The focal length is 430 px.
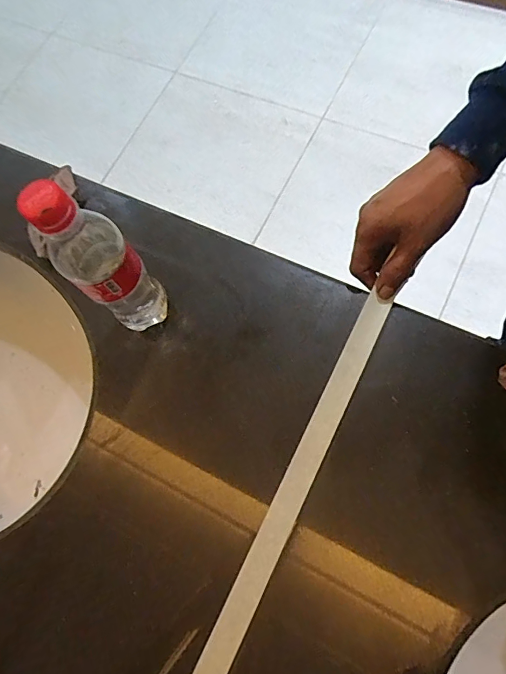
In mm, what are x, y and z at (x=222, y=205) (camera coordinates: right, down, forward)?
(-102, -441, 1428)

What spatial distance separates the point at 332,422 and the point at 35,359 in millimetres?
443

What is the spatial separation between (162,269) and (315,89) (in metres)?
1.429

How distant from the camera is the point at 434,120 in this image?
1.546 metres

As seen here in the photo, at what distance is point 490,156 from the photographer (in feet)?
1.124

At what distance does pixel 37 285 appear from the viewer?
1.806 ft

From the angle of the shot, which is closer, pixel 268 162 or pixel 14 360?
pixel 14 360

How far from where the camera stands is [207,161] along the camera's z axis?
4.839 ft

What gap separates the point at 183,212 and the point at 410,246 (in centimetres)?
116.6

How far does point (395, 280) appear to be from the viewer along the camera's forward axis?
401 millimetres

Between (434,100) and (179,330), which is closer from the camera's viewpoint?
(179,330)

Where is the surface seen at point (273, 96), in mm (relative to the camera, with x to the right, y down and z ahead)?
(78, -900, 1597)

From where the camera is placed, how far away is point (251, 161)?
1.494 meters

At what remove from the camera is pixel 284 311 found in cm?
43.5

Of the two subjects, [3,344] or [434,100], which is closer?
[3,344]

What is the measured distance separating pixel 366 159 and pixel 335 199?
20.3cm

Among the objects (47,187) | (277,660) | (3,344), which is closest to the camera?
(47,187)

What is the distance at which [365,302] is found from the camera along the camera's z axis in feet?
1.395

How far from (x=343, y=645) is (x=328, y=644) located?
0.040ft

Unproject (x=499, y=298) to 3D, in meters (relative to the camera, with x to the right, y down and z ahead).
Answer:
(0.728, -0.113, 1.260)

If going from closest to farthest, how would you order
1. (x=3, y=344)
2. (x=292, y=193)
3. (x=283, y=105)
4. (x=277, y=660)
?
(x=277, y=660) → (x=3, y=344) → (x=292, y=193) → (x=283, y=105)

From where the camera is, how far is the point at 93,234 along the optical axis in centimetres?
35.6

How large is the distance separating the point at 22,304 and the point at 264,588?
0.465m
